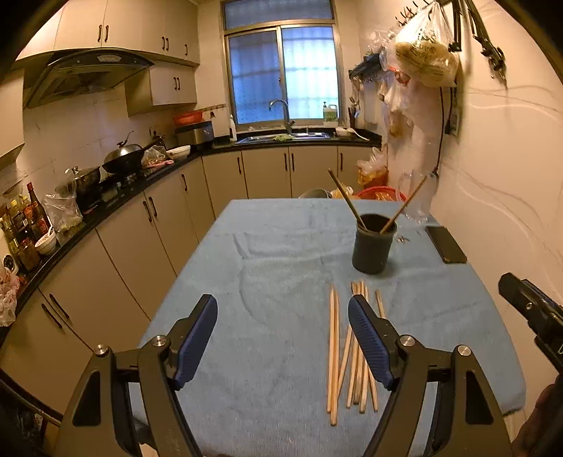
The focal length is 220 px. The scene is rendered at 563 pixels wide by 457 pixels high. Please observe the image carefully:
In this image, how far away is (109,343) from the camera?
698 mm

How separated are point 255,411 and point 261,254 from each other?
1.083 feet

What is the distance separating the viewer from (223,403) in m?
0.22

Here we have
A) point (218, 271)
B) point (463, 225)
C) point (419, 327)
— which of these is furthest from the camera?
point (463, 225)

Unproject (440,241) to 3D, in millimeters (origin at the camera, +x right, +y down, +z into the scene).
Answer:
(422, -1, 461)

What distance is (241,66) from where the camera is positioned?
165.6cm

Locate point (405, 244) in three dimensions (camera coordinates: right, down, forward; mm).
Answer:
(308, 8, 476)

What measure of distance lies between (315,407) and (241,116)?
7.761 ft

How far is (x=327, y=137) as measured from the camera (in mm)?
1501

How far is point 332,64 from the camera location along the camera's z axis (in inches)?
61.70

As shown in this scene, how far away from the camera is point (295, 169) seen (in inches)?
61.98

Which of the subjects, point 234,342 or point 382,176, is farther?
point 382,176

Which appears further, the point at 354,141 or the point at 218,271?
the point at 354,141

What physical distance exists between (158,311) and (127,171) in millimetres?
1190

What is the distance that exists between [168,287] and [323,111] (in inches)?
77.52

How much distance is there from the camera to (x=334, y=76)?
1.64 m

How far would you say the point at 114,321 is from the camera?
75.8 centimetres

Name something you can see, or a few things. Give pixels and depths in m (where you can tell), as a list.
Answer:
- dark cup (372, 246): 0.370 m
- glass mug (419, 197)
- blue-clothed table (264, 281): 0.410 m
- black phone (445, 244): 0.446 m
